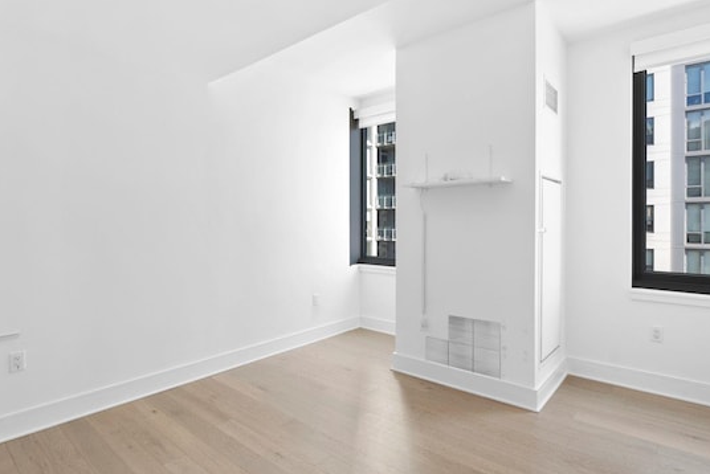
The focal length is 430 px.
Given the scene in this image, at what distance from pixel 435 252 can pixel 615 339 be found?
1.38 metres

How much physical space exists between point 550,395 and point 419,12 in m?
2.55

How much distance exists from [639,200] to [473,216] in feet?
3.85

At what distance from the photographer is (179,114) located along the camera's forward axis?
300cm

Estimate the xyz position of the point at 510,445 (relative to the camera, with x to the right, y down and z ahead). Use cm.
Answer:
(78, 105, 215)

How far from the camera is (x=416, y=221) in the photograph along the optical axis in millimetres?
3117

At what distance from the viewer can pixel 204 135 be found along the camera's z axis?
3155mm

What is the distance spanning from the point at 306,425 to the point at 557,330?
5.94 feet

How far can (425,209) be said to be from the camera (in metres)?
3.06

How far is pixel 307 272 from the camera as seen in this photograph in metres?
4.01

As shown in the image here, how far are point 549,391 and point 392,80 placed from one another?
2.80 m

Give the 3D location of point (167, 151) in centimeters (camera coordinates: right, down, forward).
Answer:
(-128, -59, 295)

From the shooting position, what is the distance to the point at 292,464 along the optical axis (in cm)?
205

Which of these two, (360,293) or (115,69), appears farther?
(360,293)

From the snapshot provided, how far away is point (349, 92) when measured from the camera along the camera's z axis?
13.7 feet

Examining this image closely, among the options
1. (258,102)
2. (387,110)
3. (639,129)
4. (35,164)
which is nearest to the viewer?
(35,164)

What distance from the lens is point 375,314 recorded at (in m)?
4.40

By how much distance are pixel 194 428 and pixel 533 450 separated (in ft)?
5.86

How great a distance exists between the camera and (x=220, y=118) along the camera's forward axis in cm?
325

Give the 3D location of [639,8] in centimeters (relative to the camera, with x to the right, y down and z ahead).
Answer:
(177, -142, 259)

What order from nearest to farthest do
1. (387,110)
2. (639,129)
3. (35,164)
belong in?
(35,164) < (639,129) < (387,110)

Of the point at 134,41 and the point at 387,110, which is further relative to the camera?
the point at 387,110
